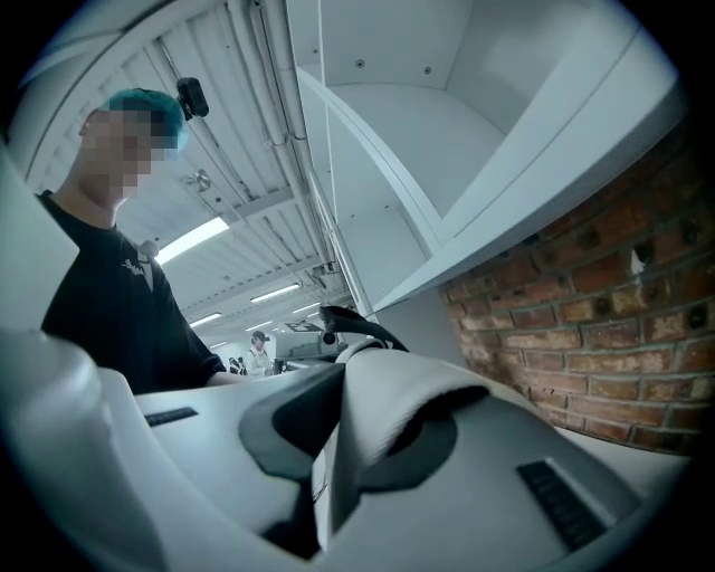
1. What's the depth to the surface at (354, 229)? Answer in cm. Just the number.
56.5
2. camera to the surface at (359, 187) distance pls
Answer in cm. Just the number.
43.0
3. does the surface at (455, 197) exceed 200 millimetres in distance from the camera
nope
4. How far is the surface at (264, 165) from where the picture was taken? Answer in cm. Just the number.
141.0
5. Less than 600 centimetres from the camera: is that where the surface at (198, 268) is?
yep
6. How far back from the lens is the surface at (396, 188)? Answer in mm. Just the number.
140
